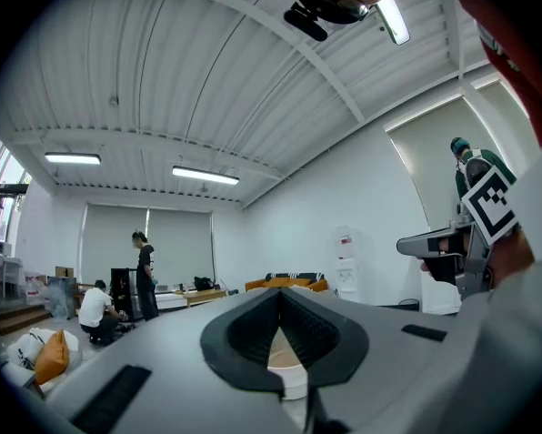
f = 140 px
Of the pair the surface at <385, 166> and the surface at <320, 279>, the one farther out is the surface at <320, 279>.
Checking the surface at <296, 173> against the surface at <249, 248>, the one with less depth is the surface at <296, 173>.
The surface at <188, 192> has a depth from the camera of 3.30 metres.
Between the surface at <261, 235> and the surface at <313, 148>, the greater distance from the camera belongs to the surface at <261, 235>.
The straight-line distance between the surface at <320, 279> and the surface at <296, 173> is 2.16 metres.
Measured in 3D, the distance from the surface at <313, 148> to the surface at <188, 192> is 3.15 metres.
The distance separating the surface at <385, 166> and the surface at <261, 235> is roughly 3.07 metres.
